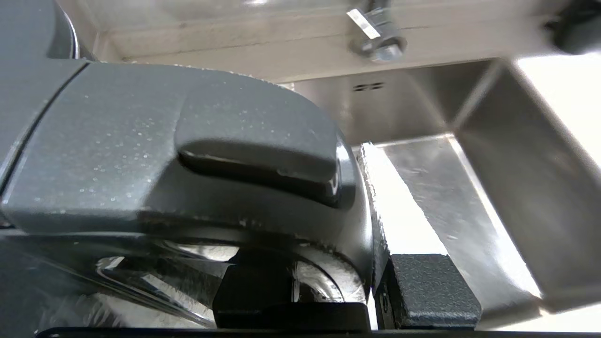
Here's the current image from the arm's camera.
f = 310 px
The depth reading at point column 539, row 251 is 52 centimeters.
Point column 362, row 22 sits 44 centimeters from the camera.
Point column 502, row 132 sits 56 centimeters from the camera.
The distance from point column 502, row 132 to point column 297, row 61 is 39 centimeters.
